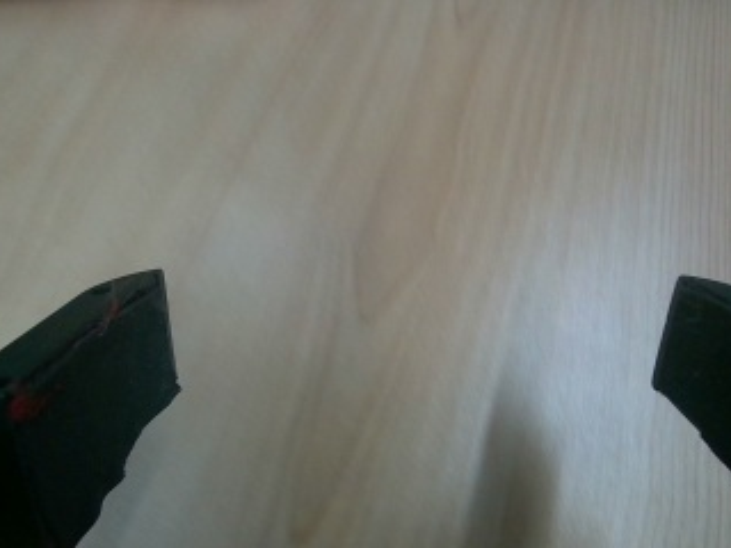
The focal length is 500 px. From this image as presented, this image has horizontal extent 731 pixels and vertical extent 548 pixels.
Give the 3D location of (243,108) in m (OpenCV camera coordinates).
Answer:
(-0.044, -0.060, 0.178)

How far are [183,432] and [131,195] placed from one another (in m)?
0.081

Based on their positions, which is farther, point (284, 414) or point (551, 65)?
point (551, 65)

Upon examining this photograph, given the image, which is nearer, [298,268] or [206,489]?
[206,489]

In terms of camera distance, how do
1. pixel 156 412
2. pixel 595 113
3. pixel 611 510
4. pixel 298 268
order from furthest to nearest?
pixel 595 113 → pixel 298 268 → pixel 611 510 → pixel 156 412

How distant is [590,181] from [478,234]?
43mm

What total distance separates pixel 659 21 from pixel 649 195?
3.26 inches

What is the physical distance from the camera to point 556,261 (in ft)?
0.488

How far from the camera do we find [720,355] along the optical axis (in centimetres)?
7.5

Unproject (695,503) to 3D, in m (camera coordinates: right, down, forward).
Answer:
(0.081, 0.056, 0.120)

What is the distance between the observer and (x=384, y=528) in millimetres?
120

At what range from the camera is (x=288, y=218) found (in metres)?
0.158

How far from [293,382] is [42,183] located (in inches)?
4.43

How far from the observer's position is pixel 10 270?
15.4 cm

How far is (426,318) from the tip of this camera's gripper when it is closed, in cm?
3.0

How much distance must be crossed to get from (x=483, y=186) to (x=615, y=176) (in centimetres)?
4.4

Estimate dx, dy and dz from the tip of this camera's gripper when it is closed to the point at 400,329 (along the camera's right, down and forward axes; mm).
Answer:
(0, 8, 28)

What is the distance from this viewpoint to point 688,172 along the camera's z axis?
0.161 metres

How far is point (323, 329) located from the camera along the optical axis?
142 millimetres

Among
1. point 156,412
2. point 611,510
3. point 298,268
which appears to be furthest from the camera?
point 298,268

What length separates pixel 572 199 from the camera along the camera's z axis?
158mm

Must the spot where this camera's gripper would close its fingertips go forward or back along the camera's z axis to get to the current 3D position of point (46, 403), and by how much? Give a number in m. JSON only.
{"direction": "back", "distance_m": 0.055}

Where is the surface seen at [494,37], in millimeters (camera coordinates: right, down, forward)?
(49, -91, 189)

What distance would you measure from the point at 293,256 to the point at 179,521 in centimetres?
7.7

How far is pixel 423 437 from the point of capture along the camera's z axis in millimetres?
129

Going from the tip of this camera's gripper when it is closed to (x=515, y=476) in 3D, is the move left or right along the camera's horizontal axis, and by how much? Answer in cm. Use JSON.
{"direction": "right", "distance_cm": 2.7}
